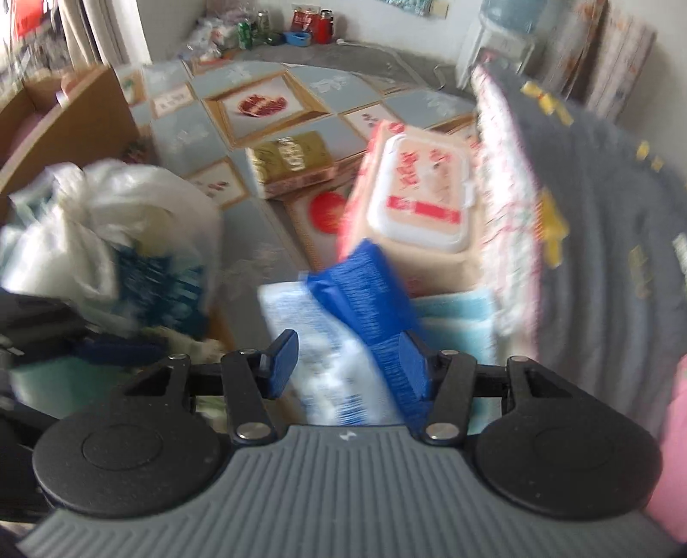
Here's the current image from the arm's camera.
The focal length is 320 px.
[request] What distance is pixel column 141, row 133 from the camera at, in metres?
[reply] 0.339
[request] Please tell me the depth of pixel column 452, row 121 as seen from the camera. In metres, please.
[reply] 0.383
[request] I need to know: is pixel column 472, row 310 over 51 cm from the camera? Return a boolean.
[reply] False
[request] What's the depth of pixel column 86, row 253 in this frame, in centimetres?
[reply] 15.6
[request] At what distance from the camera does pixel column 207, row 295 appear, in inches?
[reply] 8.8
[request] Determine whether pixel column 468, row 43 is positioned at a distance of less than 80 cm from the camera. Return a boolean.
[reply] False
